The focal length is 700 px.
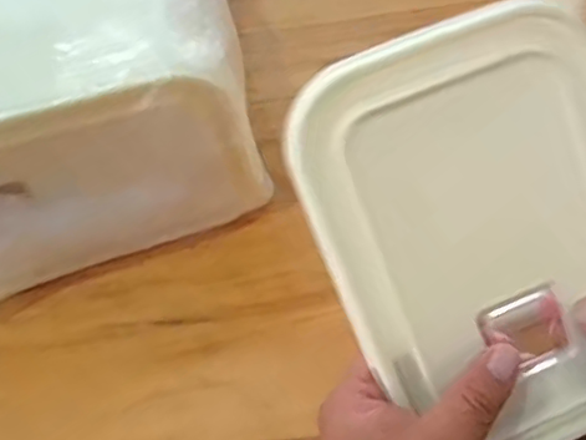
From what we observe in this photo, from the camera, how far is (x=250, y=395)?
413mm

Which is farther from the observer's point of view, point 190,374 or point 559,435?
point 190,374

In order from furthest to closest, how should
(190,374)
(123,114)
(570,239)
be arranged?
(190,374)
(123,114)
(570,239)

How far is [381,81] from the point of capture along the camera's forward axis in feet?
0.878

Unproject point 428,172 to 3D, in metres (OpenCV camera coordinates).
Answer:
(0.056, -0.019, 0.281)

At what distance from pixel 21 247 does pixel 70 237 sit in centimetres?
2.6

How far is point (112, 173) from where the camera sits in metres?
0.420

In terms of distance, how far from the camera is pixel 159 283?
0.466 meters

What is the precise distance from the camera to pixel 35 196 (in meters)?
0.425

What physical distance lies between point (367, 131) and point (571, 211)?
0.097 meters

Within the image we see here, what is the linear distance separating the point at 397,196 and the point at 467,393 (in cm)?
8.8

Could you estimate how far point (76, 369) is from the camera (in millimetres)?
446

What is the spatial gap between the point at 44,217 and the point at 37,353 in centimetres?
8.2

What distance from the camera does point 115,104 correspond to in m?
0.384

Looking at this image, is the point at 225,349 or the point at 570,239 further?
the point at 225,349

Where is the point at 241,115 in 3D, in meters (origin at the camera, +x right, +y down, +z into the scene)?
(-0.027, -0.061, 0.416)

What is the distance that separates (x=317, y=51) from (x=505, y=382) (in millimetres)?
363

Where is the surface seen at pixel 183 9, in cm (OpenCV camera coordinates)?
(-6.1, -12.2, 41.9)

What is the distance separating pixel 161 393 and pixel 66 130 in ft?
0.507

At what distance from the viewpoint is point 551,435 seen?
1.041 feet

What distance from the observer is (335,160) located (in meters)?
0.273

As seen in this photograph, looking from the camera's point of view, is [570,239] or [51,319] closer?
[570,239]

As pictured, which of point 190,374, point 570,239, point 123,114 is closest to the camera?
point 570,239
